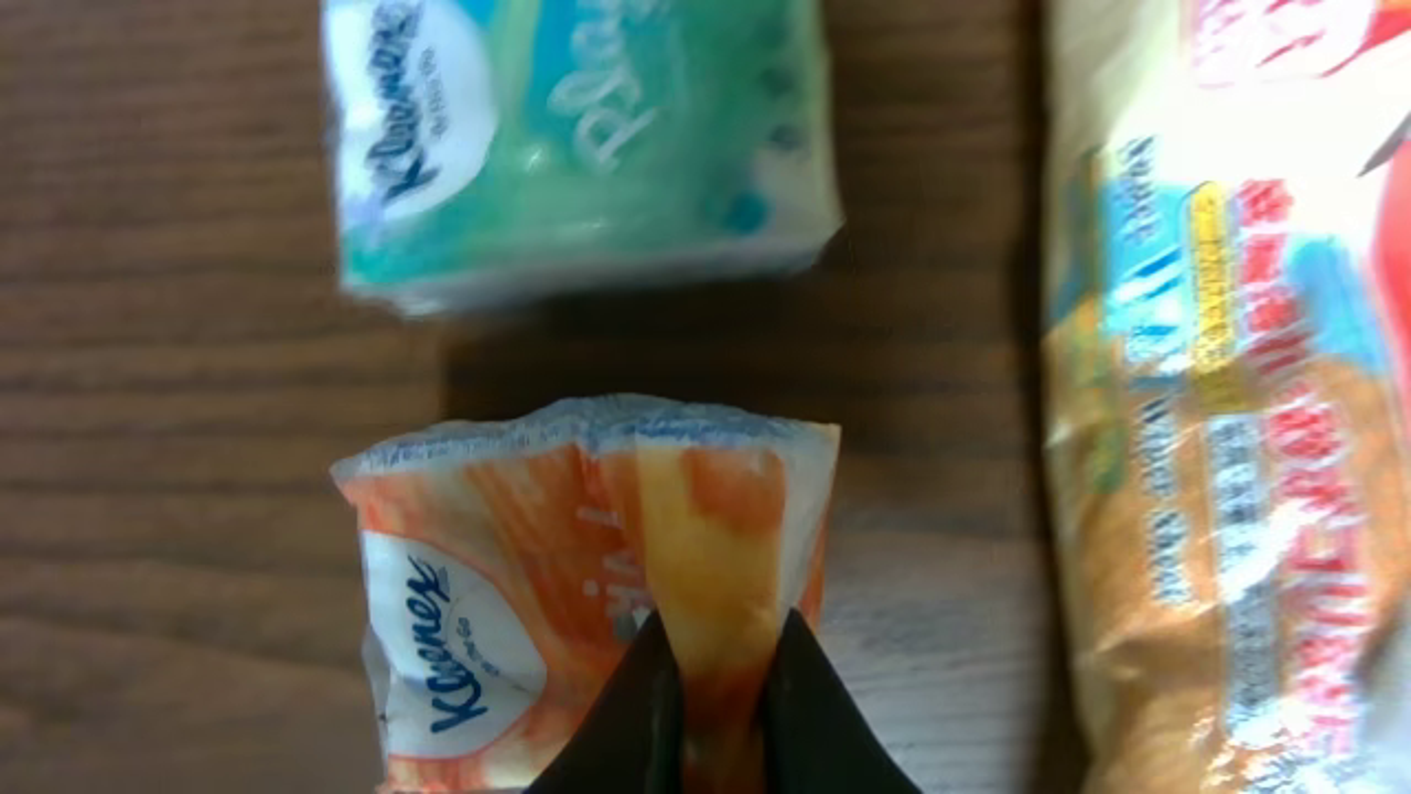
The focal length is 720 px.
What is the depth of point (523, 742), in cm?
10.3
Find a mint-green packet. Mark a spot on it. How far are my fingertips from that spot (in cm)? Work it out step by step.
Where the fingertips would meet: at (704, 651), depth: about 9.5 cm
Mint-green packet: at (585, 144), depth: about 9.9 cm
Forward = object depth - fingertip depth = 9.9 - 9.5 = 0.4 cm
Right of the fingertips: about -1.7 cm
Down from the fingertips: about -6.9 cm
Straight-line distance = sqrt(forward^2 + right^2 + down^2) = sqrt(0.4^2 + (-1.7)^2 + (-6.9)^2) = 7.1 cm
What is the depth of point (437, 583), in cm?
10.1
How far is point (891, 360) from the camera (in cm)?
12.7
